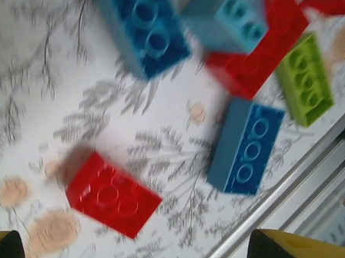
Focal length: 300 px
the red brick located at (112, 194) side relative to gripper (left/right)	Left.
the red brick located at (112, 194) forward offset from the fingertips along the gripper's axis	69 millimeters.
